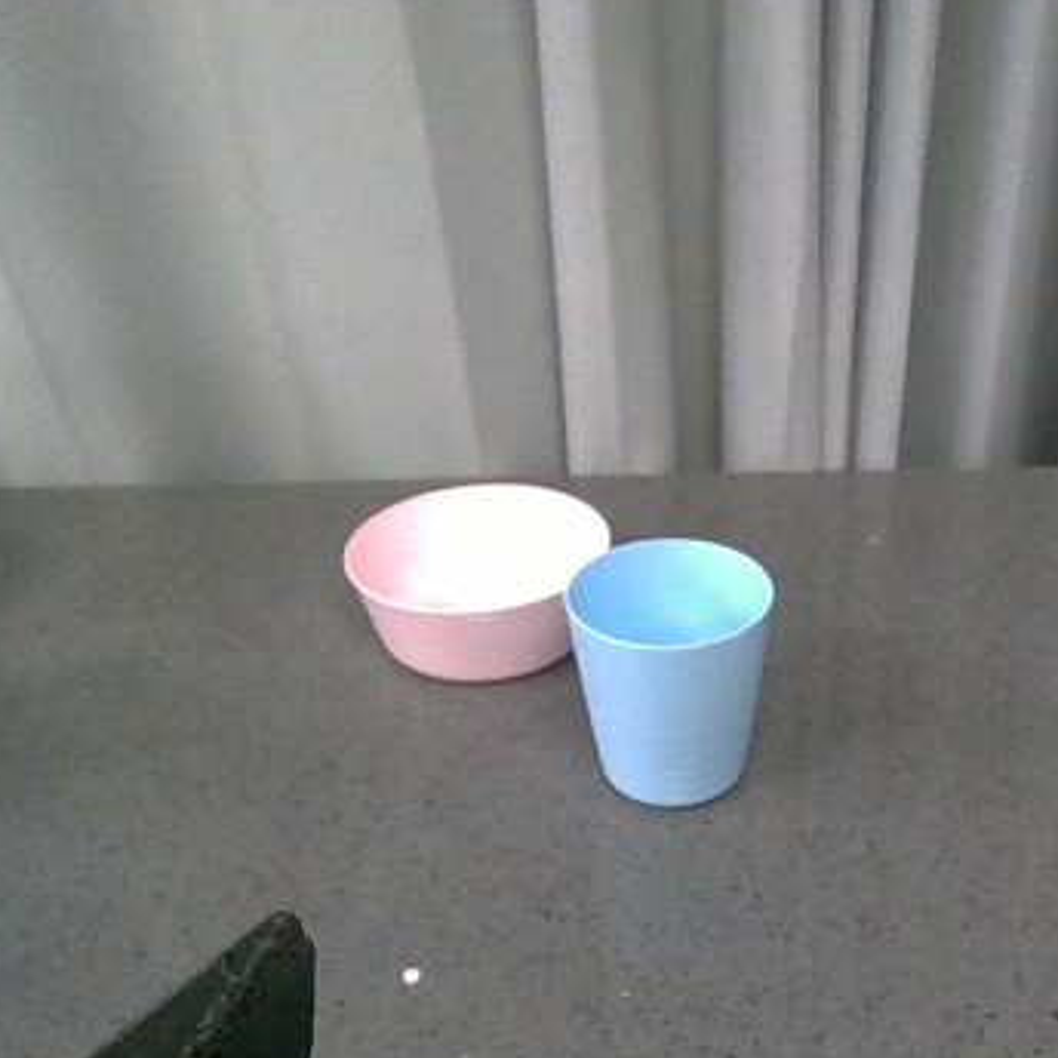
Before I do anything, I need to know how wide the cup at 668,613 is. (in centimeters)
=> 6.5 centimeters
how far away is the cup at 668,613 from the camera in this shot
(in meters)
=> 0.491 meters
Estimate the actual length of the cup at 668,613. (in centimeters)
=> 10.3 centimeters
